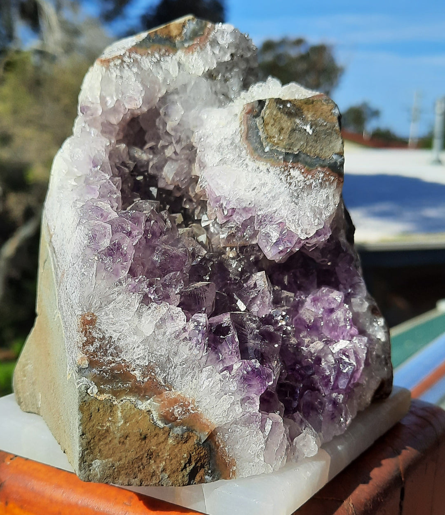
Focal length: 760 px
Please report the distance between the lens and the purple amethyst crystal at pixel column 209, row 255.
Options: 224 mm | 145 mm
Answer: 224 mm
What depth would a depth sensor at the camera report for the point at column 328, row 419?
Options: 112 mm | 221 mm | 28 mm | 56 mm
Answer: 221 mm
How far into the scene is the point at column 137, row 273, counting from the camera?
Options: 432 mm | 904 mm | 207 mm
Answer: 207 mm
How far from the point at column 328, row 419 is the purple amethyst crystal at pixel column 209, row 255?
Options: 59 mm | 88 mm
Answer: 59 mm
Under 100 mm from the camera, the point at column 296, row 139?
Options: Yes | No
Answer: No
